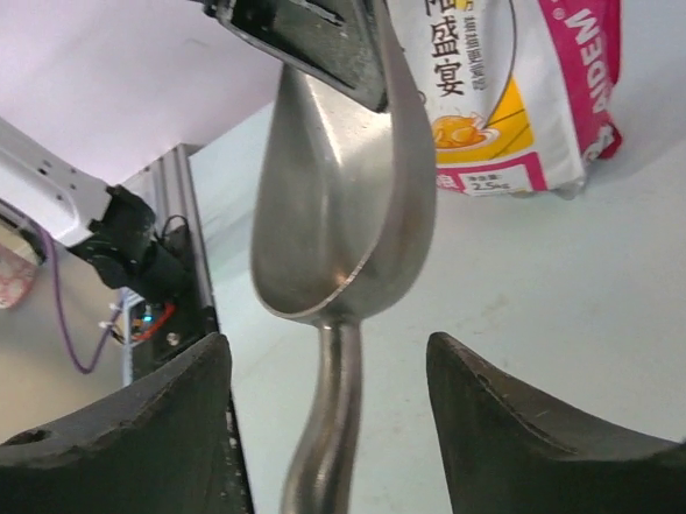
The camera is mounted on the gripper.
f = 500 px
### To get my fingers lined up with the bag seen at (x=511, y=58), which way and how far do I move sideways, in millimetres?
It's 128 mm right.

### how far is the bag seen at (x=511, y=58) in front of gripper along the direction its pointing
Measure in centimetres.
The bag seen at (x=511, y=58) is 25.7 cm ahead.

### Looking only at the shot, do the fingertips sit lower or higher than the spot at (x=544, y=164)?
In the shot, the fingertips appear lower than the spot at (x=544, y=164).

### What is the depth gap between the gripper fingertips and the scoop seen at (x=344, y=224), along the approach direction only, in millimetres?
That'd be 67 mm.

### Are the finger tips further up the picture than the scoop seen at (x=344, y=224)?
No.

